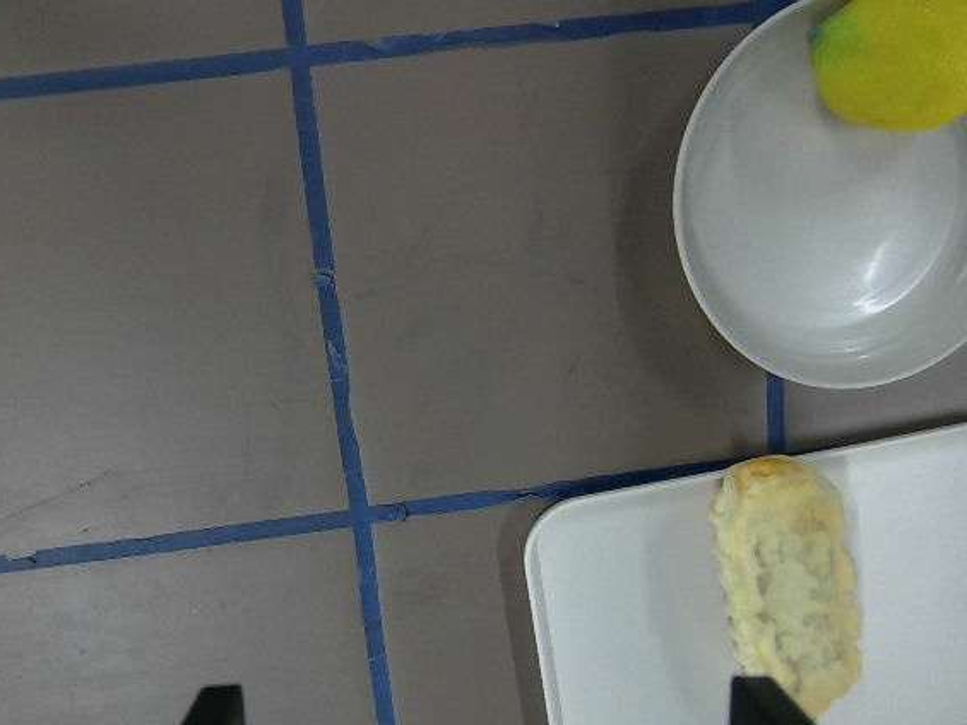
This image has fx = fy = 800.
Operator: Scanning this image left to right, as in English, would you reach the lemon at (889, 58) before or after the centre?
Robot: after
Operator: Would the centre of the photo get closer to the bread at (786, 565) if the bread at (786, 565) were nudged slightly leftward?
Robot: yes
